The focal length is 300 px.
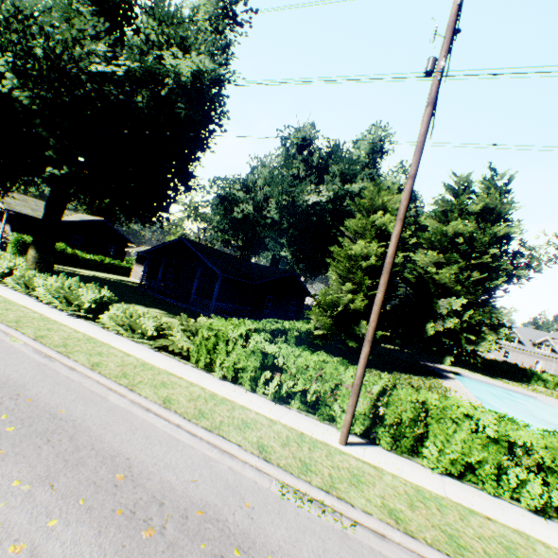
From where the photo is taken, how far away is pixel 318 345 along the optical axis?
2396cm

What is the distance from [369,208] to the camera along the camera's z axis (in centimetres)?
2051

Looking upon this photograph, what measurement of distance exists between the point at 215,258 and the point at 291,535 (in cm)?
2346

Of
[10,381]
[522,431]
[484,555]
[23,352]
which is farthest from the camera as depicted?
[23,352]

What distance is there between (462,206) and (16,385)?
140ft

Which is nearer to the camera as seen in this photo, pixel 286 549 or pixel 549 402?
pixel 286 549

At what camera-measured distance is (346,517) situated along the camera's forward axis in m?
5.01

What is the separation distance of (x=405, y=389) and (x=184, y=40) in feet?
74.9

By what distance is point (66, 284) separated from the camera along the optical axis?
552 inches

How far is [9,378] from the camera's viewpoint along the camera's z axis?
6611 mm

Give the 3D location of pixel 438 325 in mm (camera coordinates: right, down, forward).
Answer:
(18604, 5534, 35359)

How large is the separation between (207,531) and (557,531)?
7.23 m

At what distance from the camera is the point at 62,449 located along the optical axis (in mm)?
4826

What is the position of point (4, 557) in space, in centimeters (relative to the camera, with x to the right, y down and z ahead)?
(-285, 289, 302)

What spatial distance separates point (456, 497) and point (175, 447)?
236 inches

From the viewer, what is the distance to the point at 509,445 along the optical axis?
7.53 m

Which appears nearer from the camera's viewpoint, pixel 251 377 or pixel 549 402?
pixel 251 377

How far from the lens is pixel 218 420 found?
7.00m

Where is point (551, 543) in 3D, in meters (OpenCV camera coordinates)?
(5.18, 5.02, 5.63)

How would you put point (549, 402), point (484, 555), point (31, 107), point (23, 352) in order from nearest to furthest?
point (484, 555)
point (23, 352)
point (31, 107)
point (549, 402)

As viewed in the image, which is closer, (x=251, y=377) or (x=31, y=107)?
(x=251, y=377)

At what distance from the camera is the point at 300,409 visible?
9.33 metres

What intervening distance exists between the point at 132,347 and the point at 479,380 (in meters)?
33.4
